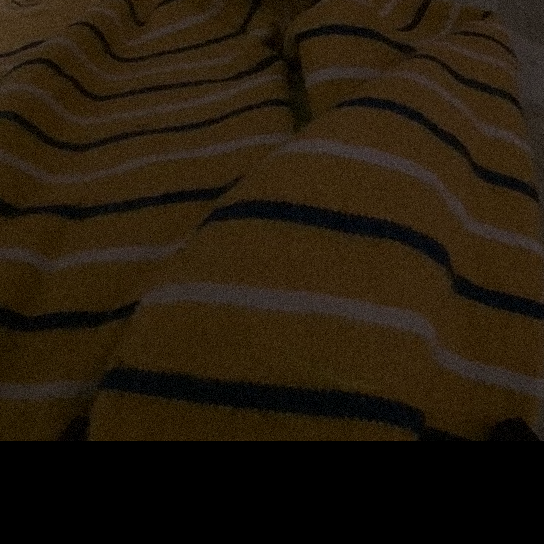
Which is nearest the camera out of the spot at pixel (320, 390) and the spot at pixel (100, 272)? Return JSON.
{"result": "spot at pixel (320, 390)"}

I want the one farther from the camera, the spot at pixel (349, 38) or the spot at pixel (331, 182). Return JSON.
{"result": "spot at pixel (349, 38)"}

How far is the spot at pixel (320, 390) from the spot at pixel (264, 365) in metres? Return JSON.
{"result_m": 0.012}

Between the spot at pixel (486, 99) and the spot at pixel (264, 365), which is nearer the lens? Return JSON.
{"result": "spot at pixel (264, 365)"}

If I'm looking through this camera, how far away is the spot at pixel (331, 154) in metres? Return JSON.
{"result_m": 0.114}

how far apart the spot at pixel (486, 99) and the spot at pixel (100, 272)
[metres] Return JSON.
{"result_m": 0.144}

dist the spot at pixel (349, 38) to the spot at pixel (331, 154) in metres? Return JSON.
{"result_m": 0.081}

